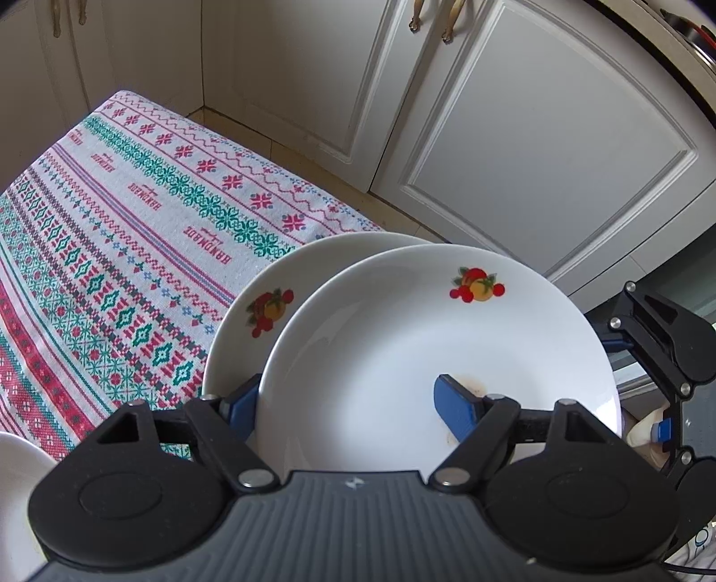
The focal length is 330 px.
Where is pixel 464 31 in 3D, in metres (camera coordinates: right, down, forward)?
(0.189, -0.467, 0.412)

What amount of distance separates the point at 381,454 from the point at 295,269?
0.099m

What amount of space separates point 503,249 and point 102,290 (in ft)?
2.637

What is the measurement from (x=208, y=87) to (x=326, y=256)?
986mm

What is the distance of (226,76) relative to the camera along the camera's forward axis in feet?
2.401

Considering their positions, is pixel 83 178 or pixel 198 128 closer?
pixel 83 178

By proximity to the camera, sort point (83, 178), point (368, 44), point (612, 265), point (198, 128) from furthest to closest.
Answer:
point (612, 265) → point (368, 44) → point (198, 128) → point (83, 178)

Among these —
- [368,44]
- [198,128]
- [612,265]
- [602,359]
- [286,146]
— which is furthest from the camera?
[286,146]

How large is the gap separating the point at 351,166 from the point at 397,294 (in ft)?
2.405

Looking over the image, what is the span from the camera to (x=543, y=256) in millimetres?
704

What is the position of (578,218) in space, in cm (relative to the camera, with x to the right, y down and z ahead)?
(47.1, -17.6, 57.4)

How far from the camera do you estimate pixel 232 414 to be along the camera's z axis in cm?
10.0

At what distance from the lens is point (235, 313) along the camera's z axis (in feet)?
0.476

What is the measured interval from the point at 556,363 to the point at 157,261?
23.9 centimetres

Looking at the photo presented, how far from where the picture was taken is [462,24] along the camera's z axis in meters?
0.402

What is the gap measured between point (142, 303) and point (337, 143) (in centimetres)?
71.6

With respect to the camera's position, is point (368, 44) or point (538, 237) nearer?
point (368, 44)

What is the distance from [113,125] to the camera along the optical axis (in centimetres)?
21.7

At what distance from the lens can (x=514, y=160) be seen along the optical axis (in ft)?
1.855

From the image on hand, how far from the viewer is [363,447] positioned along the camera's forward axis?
14.1 centimetres

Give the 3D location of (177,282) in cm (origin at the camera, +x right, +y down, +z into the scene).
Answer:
(-10.7, -1.2, 18.1)

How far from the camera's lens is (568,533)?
0.126 ft

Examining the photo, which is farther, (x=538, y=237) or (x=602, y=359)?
(x=538, y=237)
